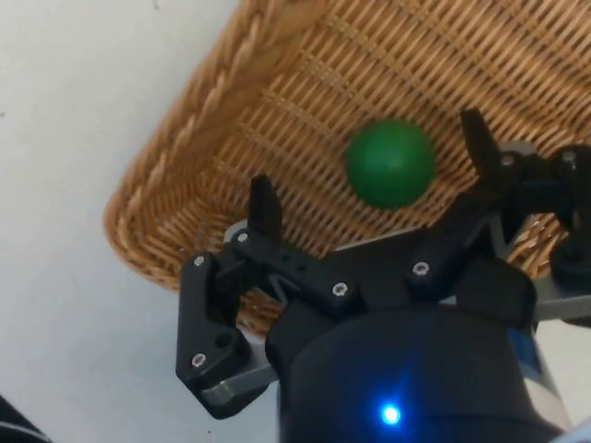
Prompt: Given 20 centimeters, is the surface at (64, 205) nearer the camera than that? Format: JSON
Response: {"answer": false}

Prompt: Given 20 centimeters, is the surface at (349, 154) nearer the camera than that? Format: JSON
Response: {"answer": false}

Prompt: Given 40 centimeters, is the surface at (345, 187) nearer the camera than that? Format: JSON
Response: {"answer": true}

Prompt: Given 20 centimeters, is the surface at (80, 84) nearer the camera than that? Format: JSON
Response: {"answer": false}

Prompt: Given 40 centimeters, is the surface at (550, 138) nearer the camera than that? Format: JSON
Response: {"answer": true}

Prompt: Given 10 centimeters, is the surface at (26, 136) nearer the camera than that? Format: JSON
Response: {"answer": false}

